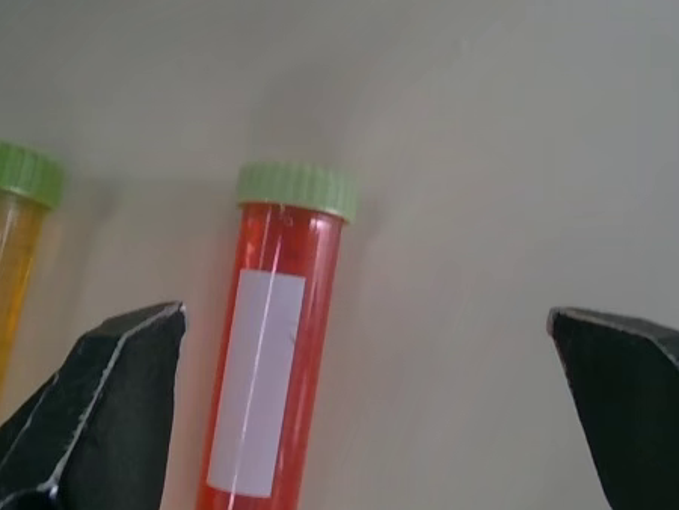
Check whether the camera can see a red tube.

Yes

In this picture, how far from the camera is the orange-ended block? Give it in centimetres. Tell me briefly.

I can't see the orange-ended block here.

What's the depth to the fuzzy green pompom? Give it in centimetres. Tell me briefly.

I'd need a view that shows the fuzzy green pompom, and this one doesn't.

